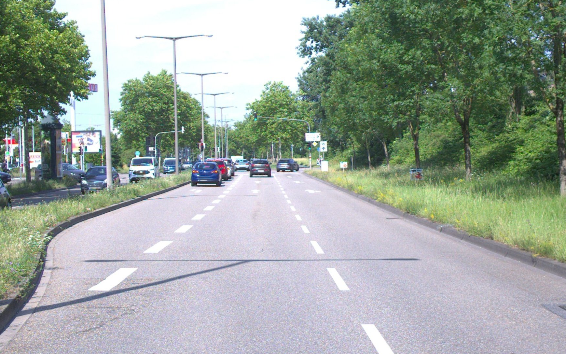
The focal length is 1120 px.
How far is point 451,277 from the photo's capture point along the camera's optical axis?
1532 cm

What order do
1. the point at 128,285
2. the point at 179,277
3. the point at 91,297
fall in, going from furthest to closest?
the point at 179,277, the point at 128,285, the point at 91,297

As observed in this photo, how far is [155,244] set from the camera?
835 inches

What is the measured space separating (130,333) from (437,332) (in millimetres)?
2772

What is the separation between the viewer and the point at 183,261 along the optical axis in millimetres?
17413

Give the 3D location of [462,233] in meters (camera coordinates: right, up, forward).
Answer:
(3.86, -1.19, 23.90)

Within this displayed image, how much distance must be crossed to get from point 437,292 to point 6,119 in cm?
5055

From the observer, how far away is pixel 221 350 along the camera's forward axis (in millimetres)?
9127

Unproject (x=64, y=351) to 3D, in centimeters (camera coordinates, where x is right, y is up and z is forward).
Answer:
(-177, -140, 901)

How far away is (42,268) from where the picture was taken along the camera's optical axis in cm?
1389

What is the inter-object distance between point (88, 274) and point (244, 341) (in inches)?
246

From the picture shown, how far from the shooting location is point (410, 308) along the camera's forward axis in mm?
11860

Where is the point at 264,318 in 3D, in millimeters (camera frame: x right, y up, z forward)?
(-180, -1397, 11132)

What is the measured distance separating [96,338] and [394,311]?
3315 millimetres

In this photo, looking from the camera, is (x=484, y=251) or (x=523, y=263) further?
(x=484, y=251)

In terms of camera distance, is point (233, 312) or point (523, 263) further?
point (523, 263)

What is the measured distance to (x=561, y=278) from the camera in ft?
49.7

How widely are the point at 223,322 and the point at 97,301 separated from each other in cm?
228

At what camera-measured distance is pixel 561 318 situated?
36.7 feet

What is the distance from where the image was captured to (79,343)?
377 inches

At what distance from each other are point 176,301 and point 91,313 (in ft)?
4.13

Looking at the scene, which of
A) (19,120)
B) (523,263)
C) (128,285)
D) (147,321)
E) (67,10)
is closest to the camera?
(147,321)

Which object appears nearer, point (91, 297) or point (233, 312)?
point (233, 312)
